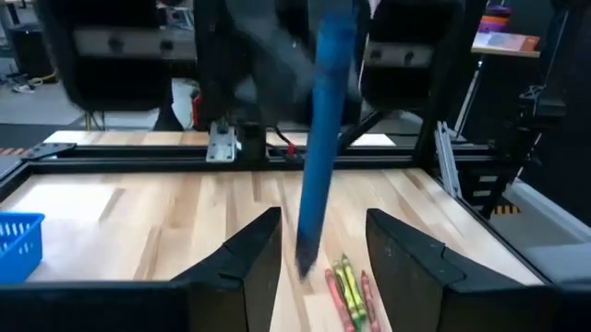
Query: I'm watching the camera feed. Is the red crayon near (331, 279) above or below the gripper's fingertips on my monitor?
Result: In the picture, the red crayon near (331, 279) is below the gripper's fingertips.
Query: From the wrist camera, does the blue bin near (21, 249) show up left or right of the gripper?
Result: Left.
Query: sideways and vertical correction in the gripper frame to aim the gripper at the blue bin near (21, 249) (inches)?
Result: The gripper should go 11.6 in to the left and 5.0 in down.
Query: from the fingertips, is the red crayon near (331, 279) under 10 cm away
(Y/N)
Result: N.
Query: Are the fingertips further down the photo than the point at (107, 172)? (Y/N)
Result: Y.
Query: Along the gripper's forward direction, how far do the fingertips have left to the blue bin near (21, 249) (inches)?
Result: The blue bin near (21, 249) is 6.3 in ahead.
